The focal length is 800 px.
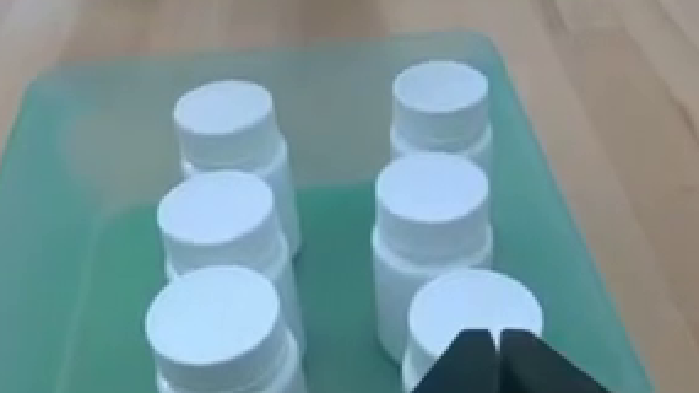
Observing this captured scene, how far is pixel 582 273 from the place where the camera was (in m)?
0.31

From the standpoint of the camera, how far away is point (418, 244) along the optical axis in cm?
24.5

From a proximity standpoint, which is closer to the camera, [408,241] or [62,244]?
[408,241]

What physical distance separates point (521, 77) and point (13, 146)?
0.26 meters

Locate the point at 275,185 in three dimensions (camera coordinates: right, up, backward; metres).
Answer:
(-0.026, 0.004, -0.299)

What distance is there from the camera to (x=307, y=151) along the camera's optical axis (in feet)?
1.18

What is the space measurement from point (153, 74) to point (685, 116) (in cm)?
25.5

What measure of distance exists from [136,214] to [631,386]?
8.63 inches

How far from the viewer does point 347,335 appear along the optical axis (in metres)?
0.30

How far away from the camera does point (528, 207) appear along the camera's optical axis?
1.133 feet

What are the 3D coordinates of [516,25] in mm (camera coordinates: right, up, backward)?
(100, 102, -476)

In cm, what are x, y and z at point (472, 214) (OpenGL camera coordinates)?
(3.8, -0.6, -24.2)

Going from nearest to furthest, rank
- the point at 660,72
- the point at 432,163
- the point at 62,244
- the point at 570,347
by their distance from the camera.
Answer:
the point at 432,163
the point at 570,347
the point at 62,244
the point at 660,72

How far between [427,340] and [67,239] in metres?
0.18

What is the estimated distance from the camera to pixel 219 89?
0.980 feet

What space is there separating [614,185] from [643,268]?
0.05 m

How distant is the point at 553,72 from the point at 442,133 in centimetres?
17.0

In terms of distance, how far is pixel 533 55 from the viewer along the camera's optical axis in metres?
0.45

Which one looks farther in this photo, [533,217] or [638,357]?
[533,217]

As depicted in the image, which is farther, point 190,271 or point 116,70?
point 116,70

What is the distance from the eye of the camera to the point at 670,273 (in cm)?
30.8

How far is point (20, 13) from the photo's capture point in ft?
1.72

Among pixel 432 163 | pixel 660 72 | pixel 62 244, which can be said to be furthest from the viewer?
pixel 660 72
